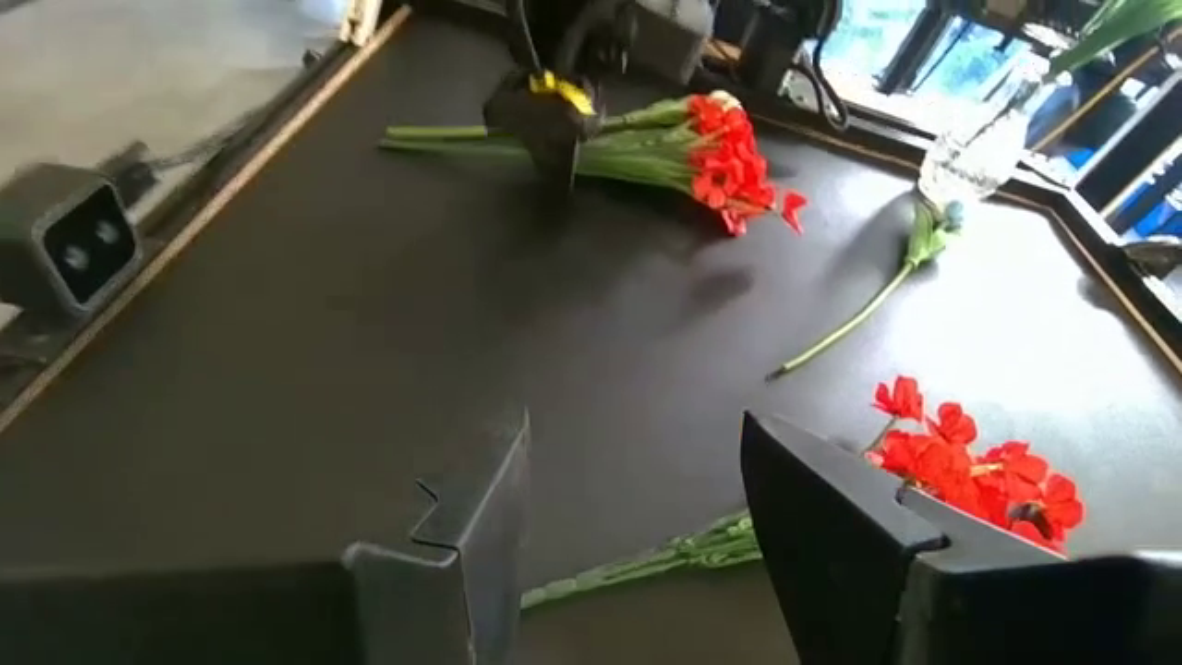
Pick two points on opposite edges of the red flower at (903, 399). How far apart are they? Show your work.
Actual size: about 2.4 cm
Opposite edges: (876, 399), (922, 399)
Size in the image = 922 - 876 = 46 px
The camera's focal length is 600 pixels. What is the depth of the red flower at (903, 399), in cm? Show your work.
Distance = focal length * actual size / size in the image = 600 * 2.4 / 46 = 31.3 cm
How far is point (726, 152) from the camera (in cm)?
43.4
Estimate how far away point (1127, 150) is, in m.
2.023
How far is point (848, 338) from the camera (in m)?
0.392
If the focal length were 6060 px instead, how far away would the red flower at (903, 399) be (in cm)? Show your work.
Distance = focal length * actual size / size in the image = 6060 * 2.4 / 46 = 316.2 cm
